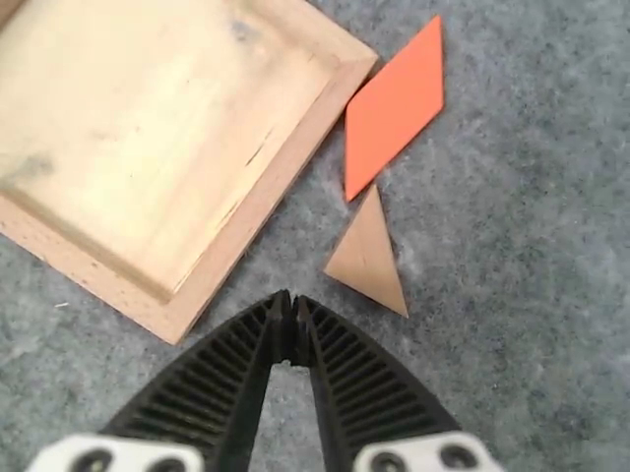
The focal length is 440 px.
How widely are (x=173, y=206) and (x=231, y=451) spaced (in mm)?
94

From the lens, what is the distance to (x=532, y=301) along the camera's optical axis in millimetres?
166

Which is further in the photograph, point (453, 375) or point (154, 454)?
point (453, 375)

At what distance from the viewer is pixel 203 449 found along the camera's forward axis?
7.7 cm

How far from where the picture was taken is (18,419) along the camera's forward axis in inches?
5.74

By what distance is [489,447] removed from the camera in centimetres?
16.1

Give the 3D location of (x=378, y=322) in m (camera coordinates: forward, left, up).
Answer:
(0.160, -0.020, -0.031)

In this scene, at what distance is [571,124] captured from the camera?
0.173 m

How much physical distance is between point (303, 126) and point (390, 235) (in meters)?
0.050

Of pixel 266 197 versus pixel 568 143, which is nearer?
pixel 266 197

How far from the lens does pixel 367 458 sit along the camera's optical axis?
2.85 inches

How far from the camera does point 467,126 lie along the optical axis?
168 millimetres

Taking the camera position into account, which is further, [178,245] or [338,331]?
[178,245]

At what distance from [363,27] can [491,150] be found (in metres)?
0.067

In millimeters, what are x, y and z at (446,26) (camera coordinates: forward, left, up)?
(170, -47, 80)

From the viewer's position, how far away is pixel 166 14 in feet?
0.516

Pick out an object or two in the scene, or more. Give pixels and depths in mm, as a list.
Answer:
- orange parallelogram (394, 103): 156 mm
- small tan triangle (370, 256): 152 mm
